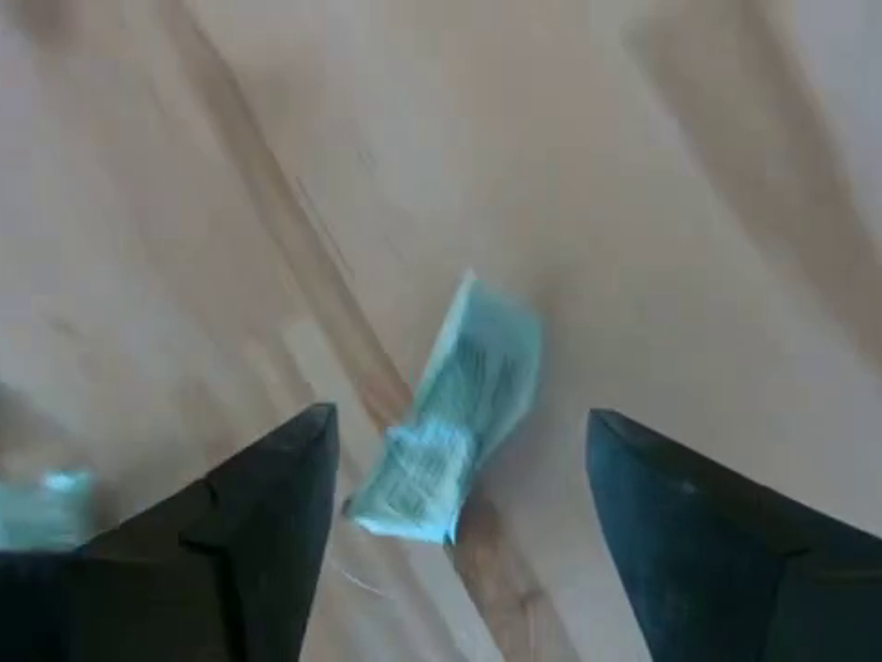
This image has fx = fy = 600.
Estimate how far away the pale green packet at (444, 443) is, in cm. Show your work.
Real size ~ 5.8 cm
Edge pixels: (397, 535), (517, 303)
Size in pixels = sqrt((517 - 397)**2 + (535 - 303)**2) = 261 px
Depth = focal length * real size / size in pixels = 600 * 5.8 / 261 = 13.3 cm
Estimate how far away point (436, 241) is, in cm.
14.3
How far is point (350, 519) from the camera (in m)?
0.142
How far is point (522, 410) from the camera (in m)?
0.134
